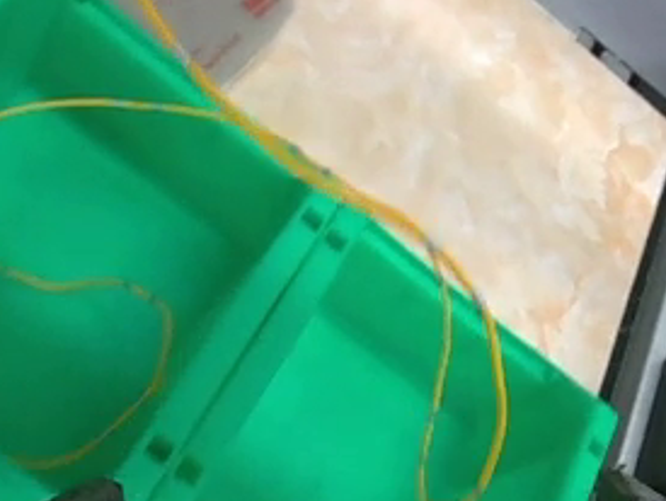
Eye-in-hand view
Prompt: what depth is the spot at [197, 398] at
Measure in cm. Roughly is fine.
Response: ~25cm

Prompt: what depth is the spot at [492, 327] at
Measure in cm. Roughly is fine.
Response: ~36cm

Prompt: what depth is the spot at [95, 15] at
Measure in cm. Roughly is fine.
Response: ~33cm

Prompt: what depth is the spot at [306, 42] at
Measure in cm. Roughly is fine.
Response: ~43cm

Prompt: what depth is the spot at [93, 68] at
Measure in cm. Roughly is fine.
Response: ~34cm

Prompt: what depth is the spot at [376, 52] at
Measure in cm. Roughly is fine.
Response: ~45cm

